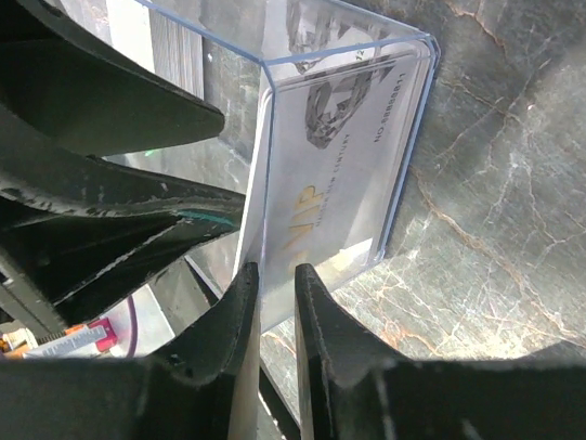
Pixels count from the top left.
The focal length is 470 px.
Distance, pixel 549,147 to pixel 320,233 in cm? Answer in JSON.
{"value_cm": 6.9}
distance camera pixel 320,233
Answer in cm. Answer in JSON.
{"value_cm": 15.1}
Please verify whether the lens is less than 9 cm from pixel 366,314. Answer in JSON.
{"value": false}
